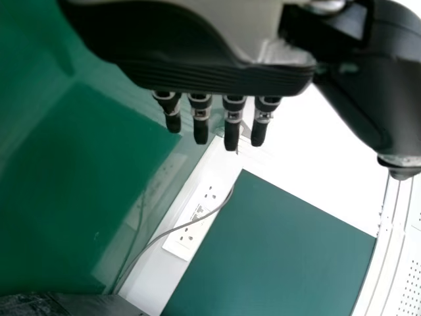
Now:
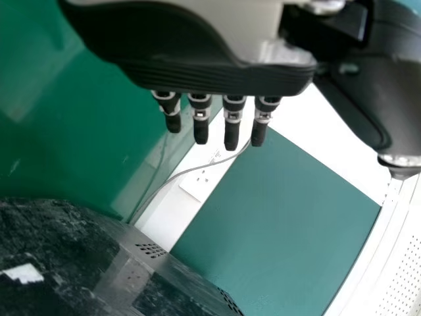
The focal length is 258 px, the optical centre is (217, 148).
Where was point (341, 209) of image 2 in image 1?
[336, 248]
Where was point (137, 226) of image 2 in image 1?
[122, 294]
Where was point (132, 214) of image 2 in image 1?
[115, 283]
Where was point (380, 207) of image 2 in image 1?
[375, 239]
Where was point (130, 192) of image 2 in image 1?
[108, 265]
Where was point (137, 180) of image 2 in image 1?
[114, 251]
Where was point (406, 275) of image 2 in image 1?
[412, 301]
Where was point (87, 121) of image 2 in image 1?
[46, 207]
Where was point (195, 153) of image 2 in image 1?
[175, 211]
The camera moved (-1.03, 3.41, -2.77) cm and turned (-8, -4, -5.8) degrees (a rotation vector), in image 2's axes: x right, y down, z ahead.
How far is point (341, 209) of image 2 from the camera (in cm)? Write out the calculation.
Match in image 1: (336, 248)
Lens distortion: too large to triangulate
Depth by eye ~ 51.4 cm
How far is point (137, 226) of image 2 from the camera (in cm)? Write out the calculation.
Match in image 1: (122, 294)
Lens distortion: too large to triangulate
Depth by eye ~ 45.3 cm
